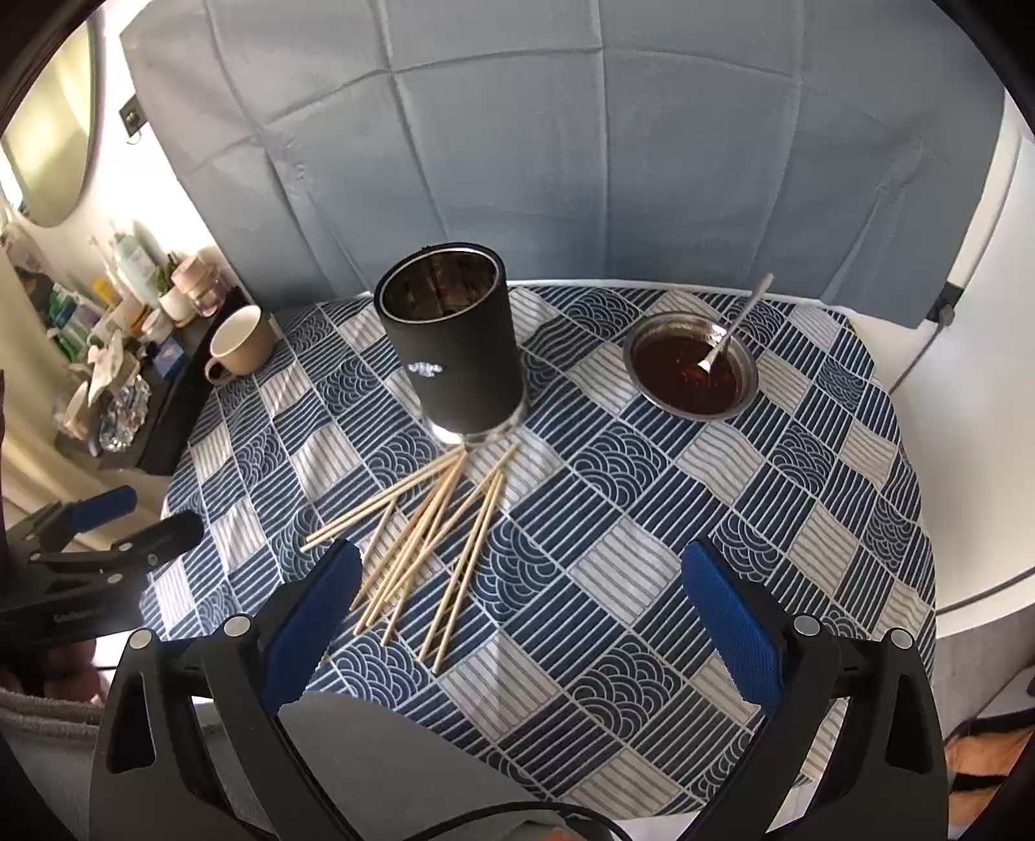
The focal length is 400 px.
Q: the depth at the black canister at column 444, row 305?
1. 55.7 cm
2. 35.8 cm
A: 2
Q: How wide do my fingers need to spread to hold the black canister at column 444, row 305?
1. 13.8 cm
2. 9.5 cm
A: 2
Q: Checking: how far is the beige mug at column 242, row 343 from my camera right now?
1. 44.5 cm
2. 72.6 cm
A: 1
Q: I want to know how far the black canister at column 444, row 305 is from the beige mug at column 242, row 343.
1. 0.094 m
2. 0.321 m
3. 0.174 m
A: 2
